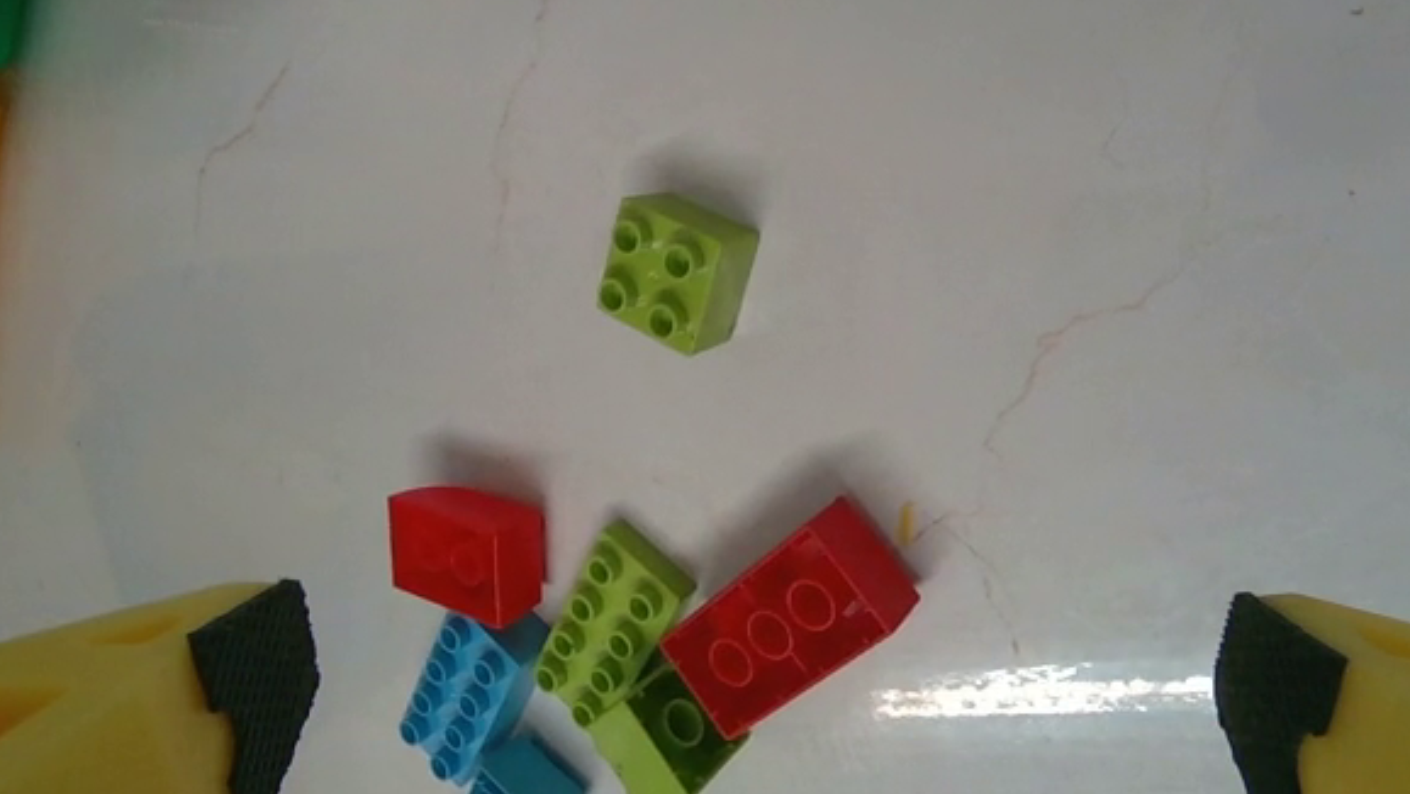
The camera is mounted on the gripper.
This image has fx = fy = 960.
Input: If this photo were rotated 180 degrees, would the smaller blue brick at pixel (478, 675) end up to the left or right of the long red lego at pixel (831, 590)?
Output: right
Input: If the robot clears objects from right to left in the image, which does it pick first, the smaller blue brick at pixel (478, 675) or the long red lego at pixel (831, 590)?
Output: the long red lego
